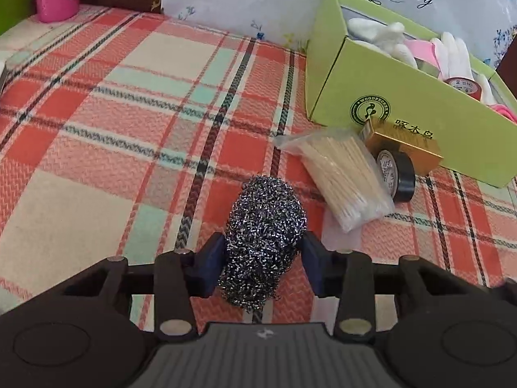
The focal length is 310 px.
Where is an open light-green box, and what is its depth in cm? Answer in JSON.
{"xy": [412, 103], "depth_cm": 23.6}
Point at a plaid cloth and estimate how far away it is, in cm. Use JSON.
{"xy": [105, 133], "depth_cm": 20.0}
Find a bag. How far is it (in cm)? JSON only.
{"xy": [345, 177], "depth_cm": 20.3}
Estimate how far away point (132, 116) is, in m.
0.217
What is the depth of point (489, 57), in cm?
33.2
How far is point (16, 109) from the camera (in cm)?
18.5
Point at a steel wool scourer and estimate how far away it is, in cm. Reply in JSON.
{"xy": [264, 235], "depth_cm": 13.7}
